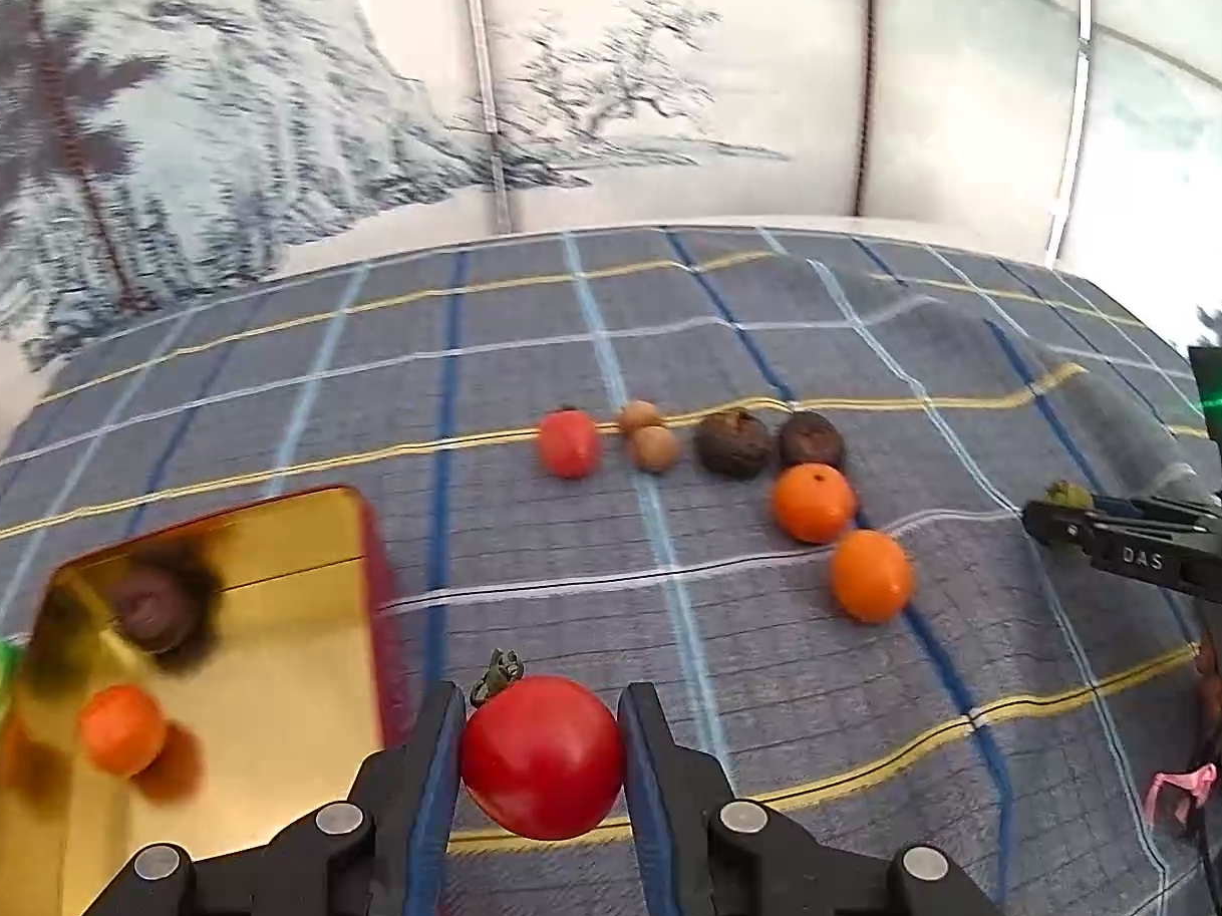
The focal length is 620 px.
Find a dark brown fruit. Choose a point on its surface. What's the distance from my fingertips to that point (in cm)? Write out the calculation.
Where the fingertips would meet: at (541, 702), depth ≈ 13.1 cm
Dark brown fruit: at (733, 443), depth ≈ 29.1 cm
Ahead = object depth - fingertip depth = 29.1 - 13.1 = 16.0 cm
Right of the fingertips ≈ 9.5 cm
Down from the fingertips ≈ -8.3 cm
Distance = sqrt(ahead^2 + right^2 + down^2) = sqrt(16.0^2 + 9.5^2 + (-8.3)^2) = 20.4 cm
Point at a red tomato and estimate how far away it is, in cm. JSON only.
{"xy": [544, 750], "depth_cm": 9.7}
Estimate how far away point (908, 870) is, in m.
0.06
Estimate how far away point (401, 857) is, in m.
0.07
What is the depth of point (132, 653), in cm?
25.7
